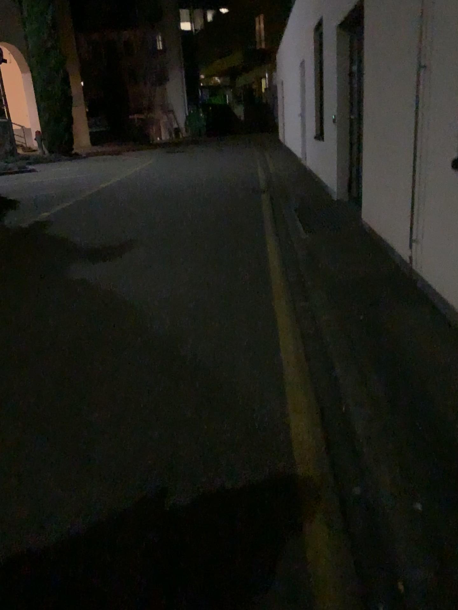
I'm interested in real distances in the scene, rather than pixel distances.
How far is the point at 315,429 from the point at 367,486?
1.42ft

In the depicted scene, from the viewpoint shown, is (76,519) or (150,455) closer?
(76,519)

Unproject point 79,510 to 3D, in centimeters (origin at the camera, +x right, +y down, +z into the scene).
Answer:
(-54, 77, 184)

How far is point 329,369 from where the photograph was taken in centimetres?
273

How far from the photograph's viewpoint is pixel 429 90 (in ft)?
10.0

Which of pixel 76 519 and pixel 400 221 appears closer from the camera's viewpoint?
pixel 76 519

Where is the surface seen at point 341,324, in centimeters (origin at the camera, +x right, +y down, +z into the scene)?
(73, 17, 325)

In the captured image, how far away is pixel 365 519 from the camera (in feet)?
5.65

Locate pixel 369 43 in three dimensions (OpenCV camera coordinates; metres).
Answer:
(1.18, -2.13, 4.20)

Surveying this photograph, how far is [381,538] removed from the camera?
1.64 metres

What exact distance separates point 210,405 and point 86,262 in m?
2.88

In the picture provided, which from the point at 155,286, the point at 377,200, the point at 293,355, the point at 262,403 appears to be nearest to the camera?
the point at 262,403

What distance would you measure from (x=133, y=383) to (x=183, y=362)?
1.09 ft

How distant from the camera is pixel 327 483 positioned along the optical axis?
1934mm

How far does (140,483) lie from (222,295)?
212 cm

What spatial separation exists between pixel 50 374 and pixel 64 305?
3.64 ft

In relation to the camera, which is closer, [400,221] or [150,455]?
[150,455]

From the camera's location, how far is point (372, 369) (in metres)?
2.65

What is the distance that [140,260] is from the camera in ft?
16.1

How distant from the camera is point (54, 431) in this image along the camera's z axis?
2328 millimetres

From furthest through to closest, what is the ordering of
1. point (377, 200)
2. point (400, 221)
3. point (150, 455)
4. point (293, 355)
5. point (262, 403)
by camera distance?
point (377, 200) → point (400, 221) → point (293, 355) → point (262, 403) → point (150, 455)

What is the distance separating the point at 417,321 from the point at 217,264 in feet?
6.74

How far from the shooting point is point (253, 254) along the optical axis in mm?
4863
